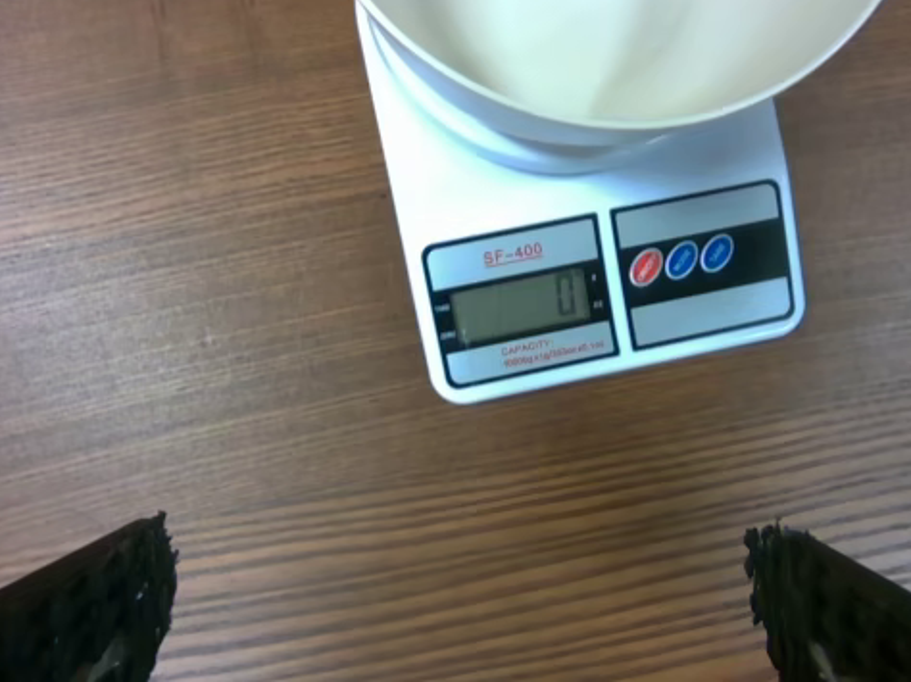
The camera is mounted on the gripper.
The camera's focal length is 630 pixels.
- required lateral move for the scale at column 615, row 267: Right.
- camera range to the scale: 23.9 cm.
